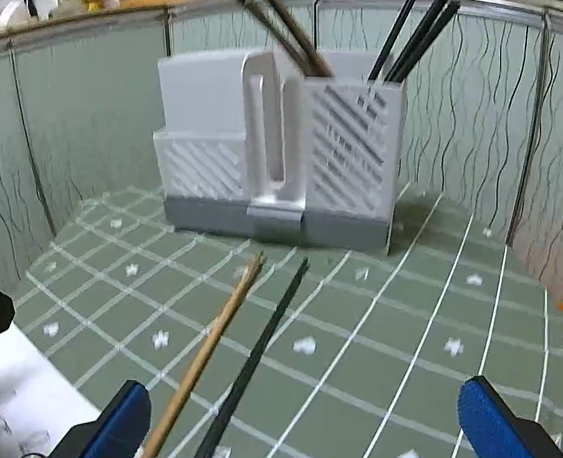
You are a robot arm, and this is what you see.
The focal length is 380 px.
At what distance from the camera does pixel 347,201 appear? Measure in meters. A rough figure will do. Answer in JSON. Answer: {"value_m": 0.34}
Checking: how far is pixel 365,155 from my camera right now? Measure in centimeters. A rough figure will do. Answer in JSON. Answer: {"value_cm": 32}
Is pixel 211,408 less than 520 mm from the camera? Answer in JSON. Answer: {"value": true}
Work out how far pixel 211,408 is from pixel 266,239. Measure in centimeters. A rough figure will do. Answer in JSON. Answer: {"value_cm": 19}
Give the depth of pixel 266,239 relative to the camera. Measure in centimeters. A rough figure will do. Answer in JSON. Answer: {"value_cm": 38}
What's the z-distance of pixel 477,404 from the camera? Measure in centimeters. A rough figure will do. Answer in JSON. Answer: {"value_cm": 9}
